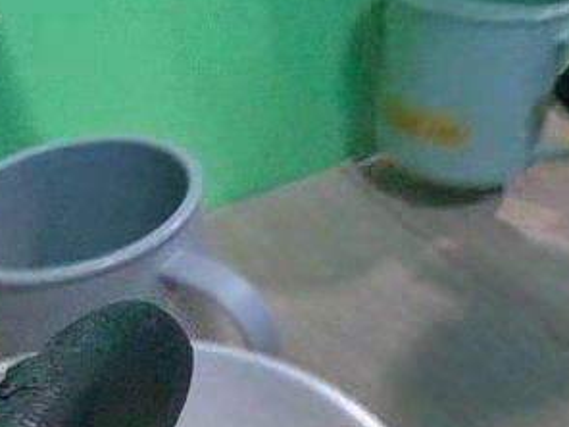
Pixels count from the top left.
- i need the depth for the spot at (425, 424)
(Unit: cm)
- The camera is 26.8 cm from the spot at (425, 424).
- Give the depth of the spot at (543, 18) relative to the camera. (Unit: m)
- The depth is 0.319 m.
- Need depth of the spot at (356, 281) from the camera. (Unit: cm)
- Somewhere near 33.9 cm.
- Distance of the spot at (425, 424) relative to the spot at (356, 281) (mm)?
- About 86 mm.
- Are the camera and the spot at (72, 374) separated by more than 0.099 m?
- No
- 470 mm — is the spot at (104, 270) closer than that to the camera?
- Yes
